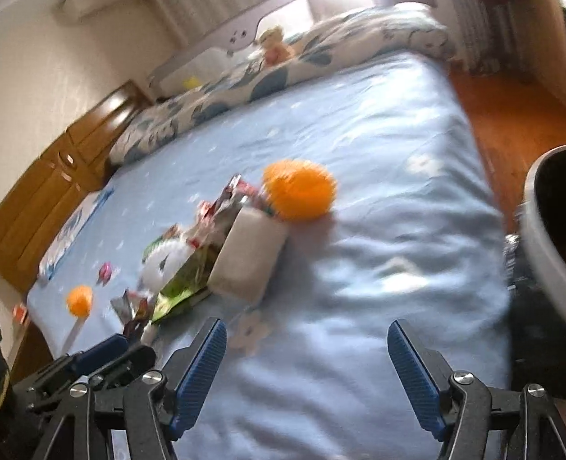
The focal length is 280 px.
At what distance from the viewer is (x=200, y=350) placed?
92 millimetres

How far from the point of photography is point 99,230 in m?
0.943

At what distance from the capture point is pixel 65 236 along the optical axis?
1.218 meters

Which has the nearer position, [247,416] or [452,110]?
[247,416]

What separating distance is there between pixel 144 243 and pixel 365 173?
0.491m

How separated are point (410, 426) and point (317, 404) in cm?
6.3

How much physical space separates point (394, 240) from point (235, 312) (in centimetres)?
15.9

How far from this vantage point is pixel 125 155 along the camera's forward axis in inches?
59.99

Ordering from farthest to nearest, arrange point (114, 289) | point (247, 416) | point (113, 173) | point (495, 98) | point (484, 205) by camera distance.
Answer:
point (113, 173) > point (495, 98) > point (114, 289) > point (484, 205) > point (247, 416)

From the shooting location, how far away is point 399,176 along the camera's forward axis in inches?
10.87

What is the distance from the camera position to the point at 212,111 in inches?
44.19

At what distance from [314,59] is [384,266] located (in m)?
0.877

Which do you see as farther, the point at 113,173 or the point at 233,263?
the point at 113,173

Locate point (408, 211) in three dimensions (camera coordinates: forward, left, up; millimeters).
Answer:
(239, -115, 19)

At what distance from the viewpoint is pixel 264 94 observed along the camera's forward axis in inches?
38.18

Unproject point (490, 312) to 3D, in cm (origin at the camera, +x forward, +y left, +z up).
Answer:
(16.3, -15.6, -6.0)

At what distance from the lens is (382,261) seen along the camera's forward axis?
21.7cm

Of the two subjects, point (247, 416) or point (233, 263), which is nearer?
point (247, 416)

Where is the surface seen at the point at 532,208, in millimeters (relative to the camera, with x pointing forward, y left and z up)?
(138, -173, 20)

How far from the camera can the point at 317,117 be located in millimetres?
561

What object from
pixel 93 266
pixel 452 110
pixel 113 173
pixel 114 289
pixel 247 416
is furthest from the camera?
pixel 113 173

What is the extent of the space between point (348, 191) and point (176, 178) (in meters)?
0.626

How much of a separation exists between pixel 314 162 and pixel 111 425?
374 millimetres
